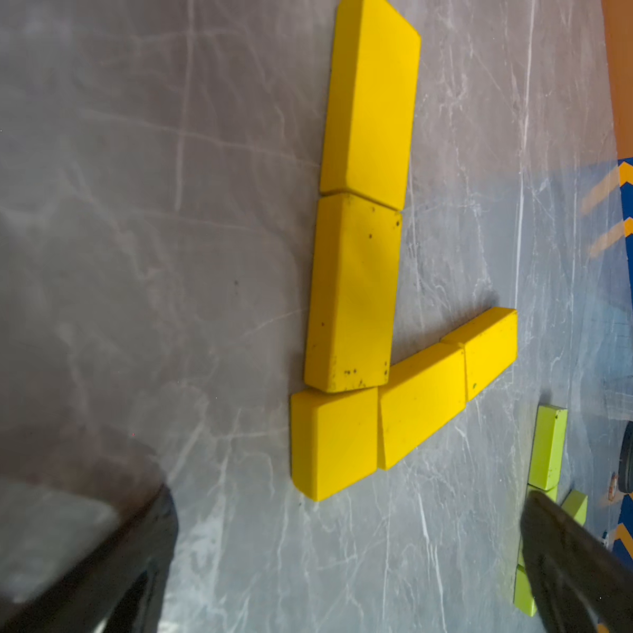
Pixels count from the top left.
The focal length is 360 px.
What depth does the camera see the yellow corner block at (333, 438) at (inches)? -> Around 4.6 in.
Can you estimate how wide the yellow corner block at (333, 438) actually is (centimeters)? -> Around 3.1 cm.
